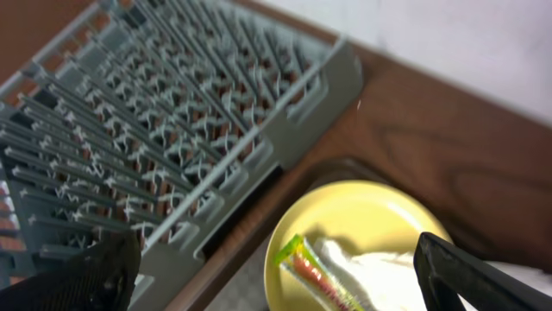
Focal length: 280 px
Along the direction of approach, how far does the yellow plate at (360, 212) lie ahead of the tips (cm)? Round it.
~18 centimeters.
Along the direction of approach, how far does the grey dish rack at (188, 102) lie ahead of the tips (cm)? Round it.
~37 centimeters.
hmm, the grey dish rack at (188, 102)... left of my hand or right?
Left.
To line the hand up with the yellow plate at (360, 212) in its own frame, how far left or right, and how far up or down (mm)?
95 millimeters to the right, 116 millimeters down.
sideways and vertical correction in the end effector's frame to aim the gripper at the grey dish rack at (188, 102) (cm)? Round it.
14 centimeters to the left, 4 centimeters down.
